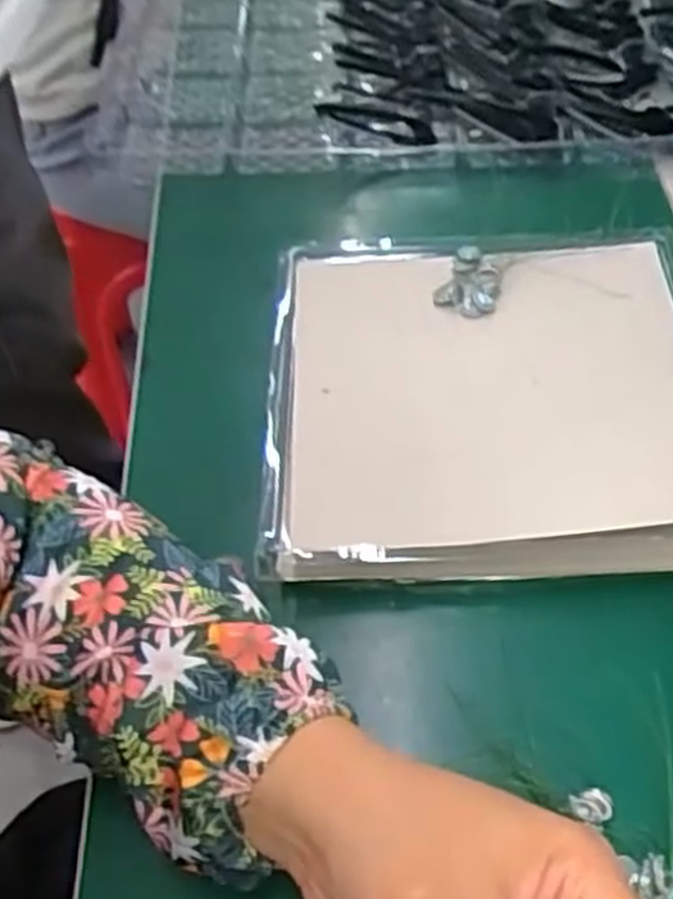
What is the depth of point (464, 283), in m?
0.464
